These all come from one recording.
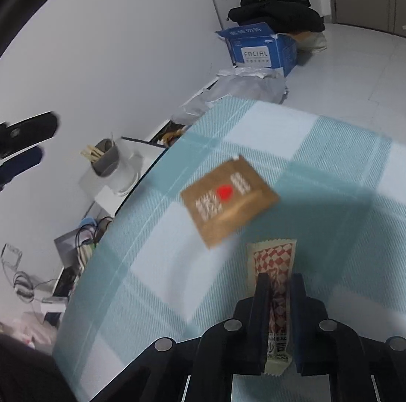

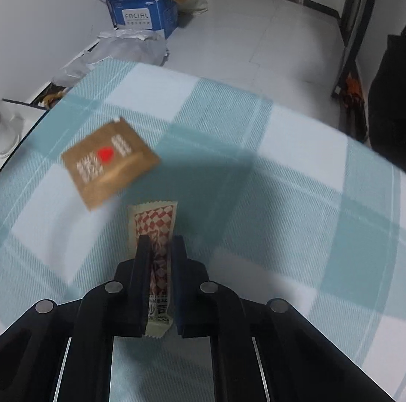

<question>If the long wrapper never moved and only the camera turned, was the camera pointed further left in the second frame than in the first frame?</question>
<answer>no</answer>
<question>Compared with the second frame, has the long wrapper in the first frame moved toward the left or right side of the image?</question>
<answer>right</answer>
